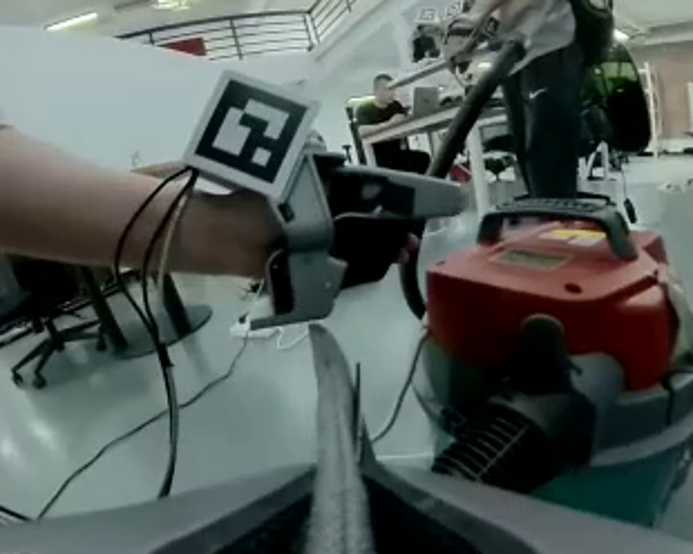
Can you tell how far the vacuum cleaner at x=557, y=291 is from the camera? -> 205 mm.
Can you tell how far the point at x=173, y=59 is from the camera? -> 3513 mm.
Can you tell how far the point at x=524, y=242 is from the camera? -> 318 mm.
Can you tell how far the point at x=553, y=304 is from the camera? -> 200 mm.
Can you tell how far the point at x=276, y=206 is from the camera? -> 203 mm.
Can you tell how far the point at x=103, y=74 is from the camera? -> 2934 mm.
